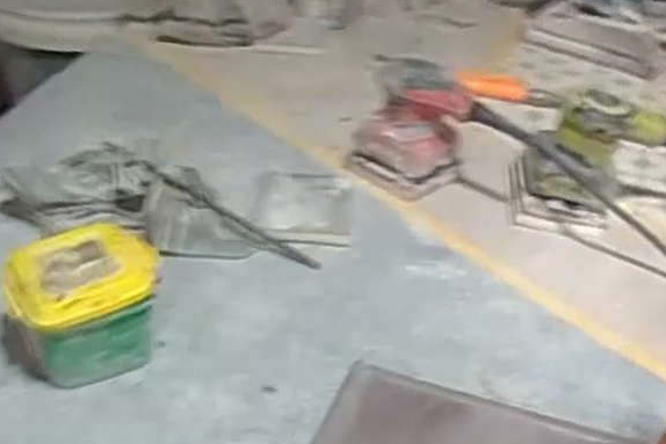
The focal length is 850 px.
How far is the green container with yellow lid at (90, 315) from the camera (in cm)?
67.5
